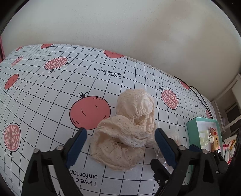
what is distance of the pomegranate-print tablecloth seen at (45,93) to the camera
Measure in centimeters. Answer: 13.9 centimeters
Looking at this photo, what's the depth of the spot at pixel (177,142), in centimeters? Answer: 13.1 centimeters
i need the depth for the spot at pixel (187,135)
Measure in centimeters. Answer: 17.3 centimeters
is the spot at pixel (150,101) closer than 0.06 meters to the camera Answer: No
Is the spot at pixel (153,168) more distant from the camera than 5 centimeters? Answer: Yes
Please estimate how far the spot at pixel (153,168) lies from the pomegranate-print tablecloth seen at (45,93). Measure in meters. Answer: 0.226 meters
